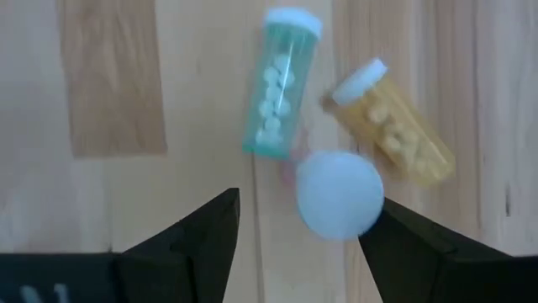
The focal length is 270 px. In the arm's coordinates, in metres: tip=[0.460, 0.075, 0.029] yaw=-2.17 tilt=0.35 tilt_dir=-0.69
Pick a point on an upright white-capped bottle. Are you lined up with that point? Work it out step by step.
Upright white-capped bottle: at (338, 194)
Where the gripper would land: (297, 198)
Gap right in the image ≈ 0.008 m
Gap up in the image ≈ 0.008 m
Image right, in the arm's axes = (cos(yaw), sin(yaw)) = (cos(-2.17), sin(-2.17)) = (-0.564, -0.826)
Image up, in the arm's axes = (-sin(yaw), cos(yaw)) = (0.826, -0.564)
Move = gap right · image right + gap up · image up = 0.008 · (-0.564, -0.826) + 0.008 · (0.826, -0.564) = (0.002, -0.011) m
Target = tip + move = (0.460, 0.075) + (0.002, -0.011) = (0.462, 0.064) m
Distance to move = √(0.002² + (-0.011)²) = 0.011 m
Lined up (within 0.02 m)? 0.011 < 0.02, so yes
